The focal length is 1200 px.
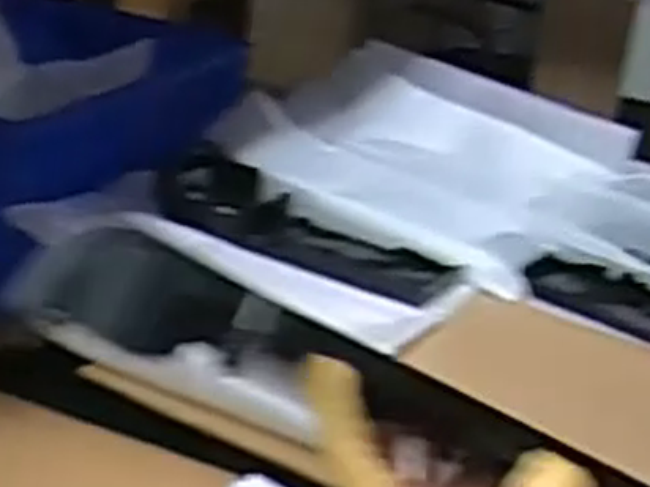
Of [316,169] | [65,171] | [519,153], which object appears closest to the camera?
[65,171]

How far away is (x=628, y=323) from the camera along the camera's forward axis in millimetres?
819

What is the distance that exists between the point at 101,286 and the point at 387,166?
57.6 centimetres

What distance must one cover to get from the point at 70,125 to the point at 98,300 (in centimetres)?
45.7

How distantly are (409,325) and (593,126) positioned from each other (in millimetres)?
382

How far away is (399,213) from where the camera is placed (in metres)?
0.885

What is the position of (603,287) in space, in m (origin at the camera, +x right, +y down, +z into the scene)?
(0.193, 0.030, 0.857)

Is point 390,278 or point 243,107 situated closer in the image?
point 390,278

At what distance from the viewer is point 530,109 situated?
105.2cm

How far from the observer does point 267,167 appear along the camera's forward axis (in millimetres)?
897

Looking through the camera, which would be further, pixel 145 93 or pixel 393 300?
pixel 145 93

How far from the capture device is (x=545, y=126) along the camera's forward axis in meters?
1.054

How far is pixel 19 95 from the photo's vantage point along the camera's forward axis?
0.919m

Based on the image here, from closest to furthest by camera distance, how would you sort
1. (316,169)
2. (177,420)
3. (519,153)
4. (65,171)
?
(177,420) → (65,171) → (316,169) → (519,153)

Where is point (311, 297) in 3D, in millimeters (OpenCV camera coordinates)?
(-8, 33, 735)

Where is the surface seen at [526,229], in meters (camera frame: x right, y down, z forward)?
(0.147, -0.011, 0.896)

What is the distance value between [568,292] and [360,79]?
1.072ft

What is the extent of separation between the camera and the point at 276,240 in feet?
2.680

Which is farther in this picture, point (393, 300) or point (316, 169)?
point (316, 169)

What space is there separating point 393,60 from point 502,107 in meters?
0.106

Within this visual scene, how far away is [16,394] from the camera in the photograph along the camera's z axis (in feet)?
2.462

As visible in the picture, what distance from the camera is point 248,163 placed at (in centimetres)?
89.6

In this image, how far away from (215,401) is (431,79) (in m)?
0.456
